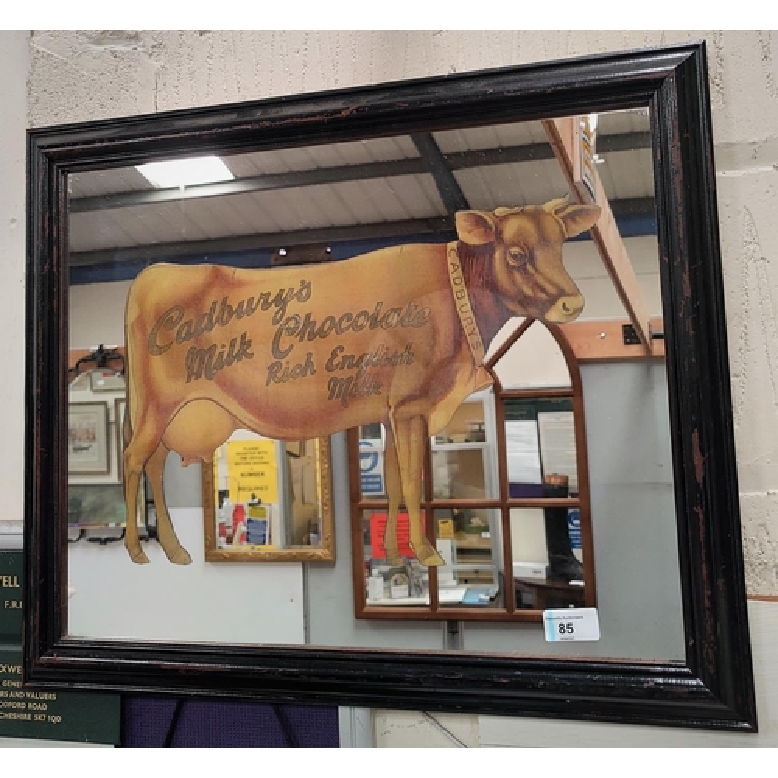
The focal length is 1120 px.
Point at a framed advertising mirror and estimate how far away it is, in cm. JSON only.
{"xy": [405, 287], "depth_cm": 108.4}
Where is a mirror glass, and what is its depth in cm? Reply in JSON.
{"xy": [343, 478], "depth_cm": 108.6}
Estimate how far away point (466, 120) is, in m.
1.078
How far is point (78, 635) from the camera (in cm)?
113.5
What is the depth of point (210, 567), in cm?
110.8
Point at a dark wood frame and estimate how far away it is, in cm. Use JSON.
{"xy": [690, 411], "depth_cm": 101.6}
